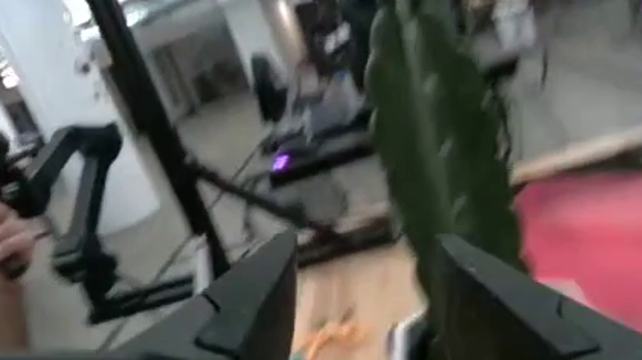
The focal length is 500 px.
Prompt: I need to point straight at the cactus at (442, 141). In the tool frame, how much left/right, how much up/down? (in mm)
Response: right 54 and down 22

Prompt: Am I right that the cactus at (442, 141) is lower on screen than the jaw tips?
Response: no

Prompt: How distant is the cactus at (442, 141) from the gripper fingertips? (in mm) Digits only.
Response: 163

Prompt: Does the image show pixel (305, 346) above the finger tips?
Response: no

